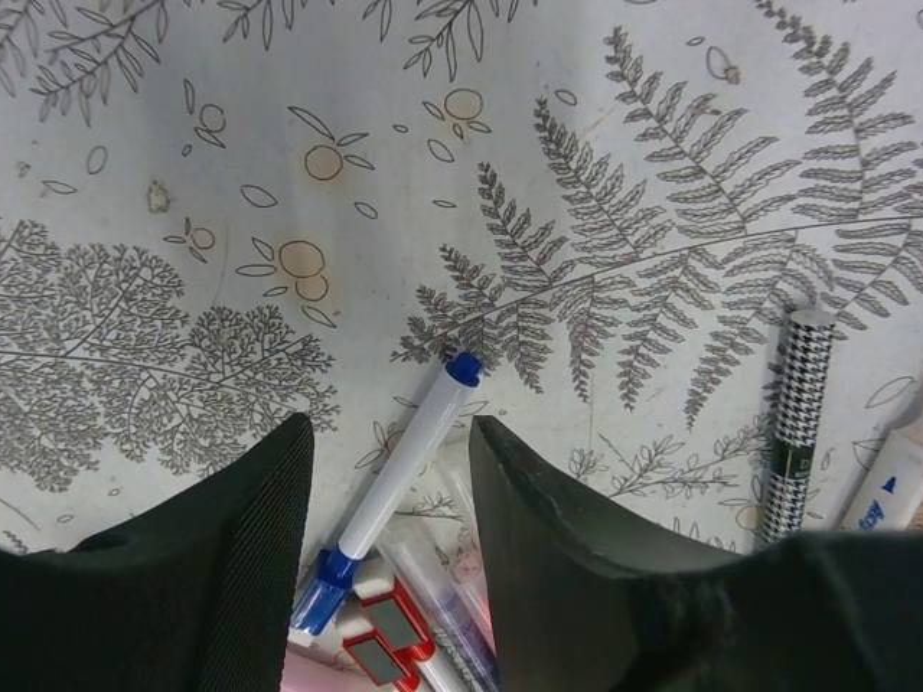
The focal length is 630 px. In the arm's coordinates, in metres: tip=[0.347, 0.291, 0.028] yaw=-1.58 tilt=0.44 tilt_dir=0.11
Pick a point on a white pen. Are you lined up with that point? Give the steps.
White pen: at (398, 469)
Where the gripper would land: (397, 388)
Error right in the image ≈ 0.001 m
Error up in the image ≈ -0.022 m
Image right, in the arm's axes = (cos(yaw), sin(yaw)) = (cos(-1.58), sin(-1.58)) = (-0.009, -1.000)
Image up, in the arm's axes = (-sin(yaw), cos(yaw)) = (1.000, -0.009)
Move = error right * image right + error up * image up = 0.001 * (-0.009, -1.000) + (-0.022) * (1.000, -0.009) = (-0.022, -0.001) m
Goal = tip + move = (0.347, 0.291) + (-0.022, -0.001) = (0.325, 0.290) m
Length of the move = sqrt((-0.022)^2 + (-0.001)^2) = 0.022 m
Lined up (within 0.02 m)? 0.022 >= 0.02, so no
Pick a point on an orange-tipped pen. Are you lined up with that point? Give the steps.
Orange-tipped pen: at (910, 462)
Where the gripper would land: (397, 388)
Error right in the image ≈ 0.135 m
Error up in the image ≈ -0.016 m
Image right, in the arm's axes = (cos(yaw), sin(yaw)) = (cos(-1.58), sin(-1.58)) = (-0.009, -1.000)
Image up, in the arm's axes = (-sin(yaw), cos(yaw)) = (1.000, -0.009)
Move = error right * image right + error up * image up = 0.135 * (-0.009, -1.000) + (-0.016) * (1.000, -0.009) = (-0.017, -0.135) m
Goal = tip + move = (0.347, 0.291) + (-0.017, -0.135) = (0.330, 0.156) m
Length of the move = sqrt((-0.017)^2 + (-0.135)^2) = 0.136 m
Lined up (within 0.02 m)? 0.136 >= 0.02, so no
